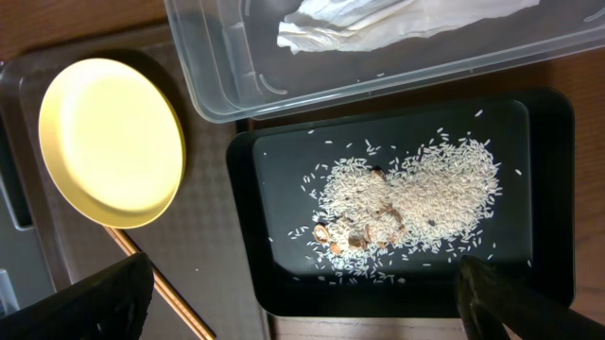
Q1. I'd like the distance from the camera to the plate at <108, 142>.
1) 13.7 in
2) 9.8 in
A1. 1)

Q2. Report the depth value at the napkin at <379, 23>.
1) 9.6 in
2) 4.8 in
A2. 1)

Q3. Please work out how wide the plate at <108, 142> is.
1) 34.9 in
2) 20.6 in
3) 7.2 in
4) 12.2 in
A3. 3)

Q4. Between the chopstick at <166, 293> and the black tray at <547, 189>, which is further from where the shot was taken?
1) the black tray
2) the chopstick
A4. 2)

